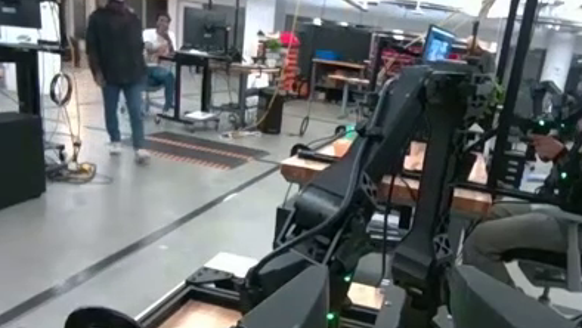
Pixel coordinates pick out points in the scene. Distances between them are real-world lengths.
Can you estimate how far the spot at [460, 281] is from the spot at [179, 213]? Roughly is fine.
That's roughly 3.6 m.
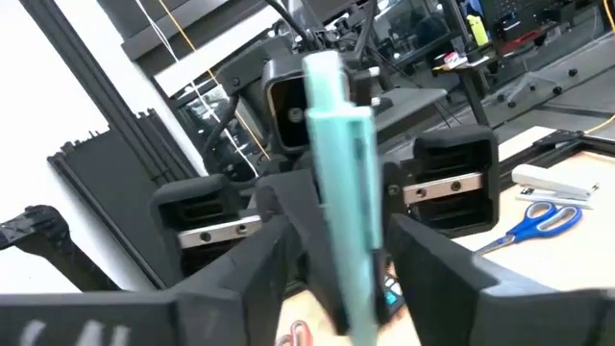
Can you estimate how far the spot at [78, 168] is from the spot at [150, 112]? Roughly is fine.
That's roughly 0.9 m.
